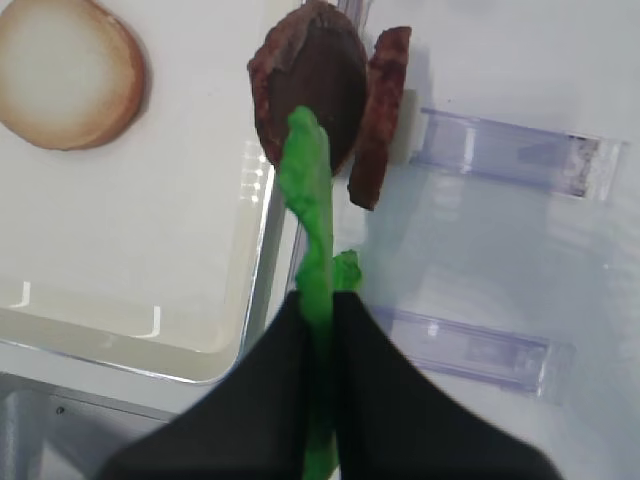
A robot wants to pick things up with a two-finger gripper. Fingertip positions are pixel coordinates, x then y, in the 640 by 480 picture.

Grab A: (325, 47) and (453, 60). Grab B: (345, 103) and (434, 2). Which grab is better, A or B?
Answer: A

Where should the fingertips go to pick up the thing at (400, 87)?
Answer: [[340, 112], [418, 125]]

